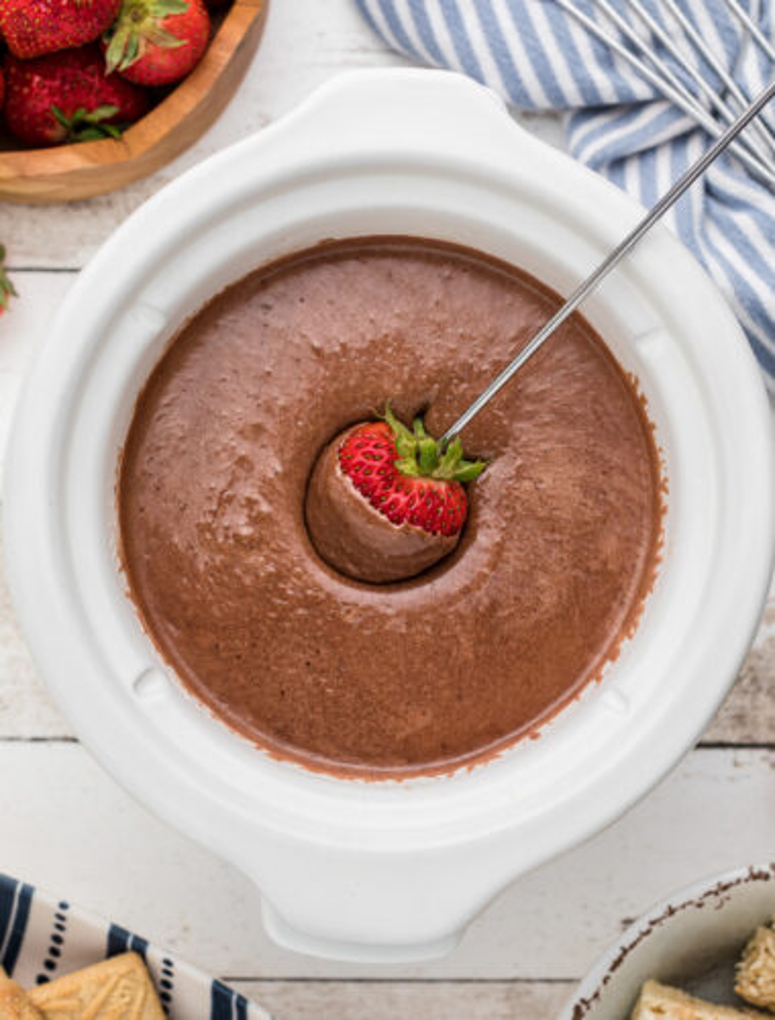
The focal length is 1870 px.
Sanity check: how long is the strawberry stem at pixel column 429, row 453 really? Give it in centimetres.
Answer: 2.9 centimetres
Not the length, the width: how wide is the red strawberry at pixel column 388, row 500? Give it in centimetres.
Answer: 4.1 centimetres
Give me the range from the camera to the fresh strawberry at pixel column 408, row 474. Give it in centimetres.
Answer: 47.6 centimetres
